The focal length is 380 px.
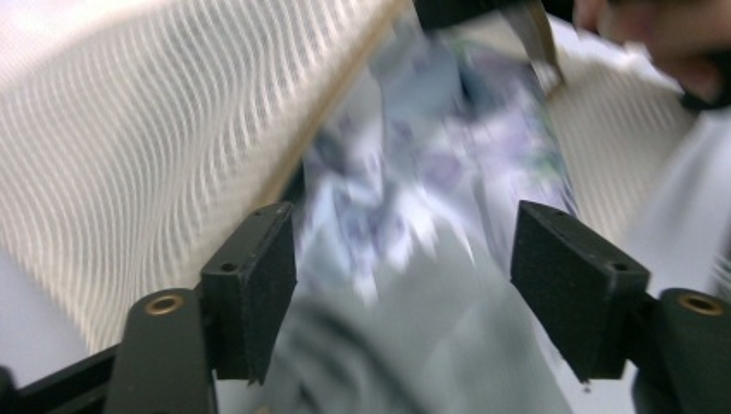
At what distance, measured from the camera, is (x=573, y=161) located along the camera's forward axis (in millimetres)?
226

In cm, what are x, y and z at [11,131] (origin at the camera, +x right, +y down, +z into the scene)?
(-18.7, -4.0, 19.6)

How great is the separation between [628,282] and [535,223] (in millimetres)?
28

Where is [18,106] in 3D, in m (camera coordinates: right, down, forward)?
(-0.192, -0.056, 0.206)

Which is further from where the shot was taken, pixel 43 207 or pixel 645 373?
pixel 43 207

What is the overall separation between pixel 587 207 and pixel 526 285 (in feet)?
0.46

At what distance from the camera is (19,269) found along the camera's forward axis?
6.19 inches

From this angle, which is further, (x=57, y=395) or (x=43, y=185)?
(x=43, y=185)

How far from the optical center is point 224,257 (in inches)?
2.92

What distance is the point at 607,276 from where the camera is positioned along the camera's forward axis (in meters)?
0.07

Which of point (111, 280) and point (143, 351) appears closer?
point (143, 351)

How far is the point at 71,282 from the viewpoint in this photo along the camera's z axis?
0.516 feet

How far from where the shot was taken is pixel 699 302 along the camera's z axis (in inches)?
2.55

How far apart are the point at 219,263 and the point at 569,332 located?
0.07 m

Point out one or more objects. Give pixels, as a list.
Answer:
- garment (431, 181)

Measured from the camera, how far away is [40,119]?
20.0 cm

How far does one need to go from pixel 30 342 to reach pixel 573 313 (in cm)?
18.7

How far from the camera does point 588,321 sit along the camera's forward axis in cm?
7.2
